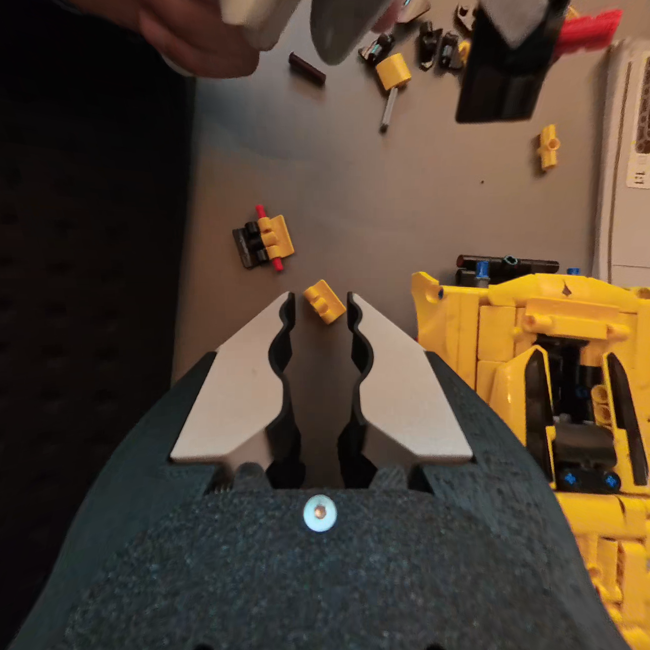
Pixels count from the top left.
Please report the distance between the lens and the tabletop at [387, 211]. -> I'd estimate 168mm.
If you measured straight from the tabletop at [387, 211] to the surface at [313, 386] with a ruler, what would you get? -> ~117mm
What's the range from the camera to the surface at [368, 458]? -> Looks like 74mm.
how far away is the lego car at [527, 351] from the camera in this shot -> I'd say 113mm.
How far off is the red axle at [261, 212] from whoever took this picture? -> The depth is 159mm.
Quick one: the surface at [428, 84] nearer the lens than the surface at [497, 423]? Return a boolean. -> False
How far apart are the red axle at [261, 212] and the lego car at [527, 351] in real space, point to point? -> That's roughly 151mm.
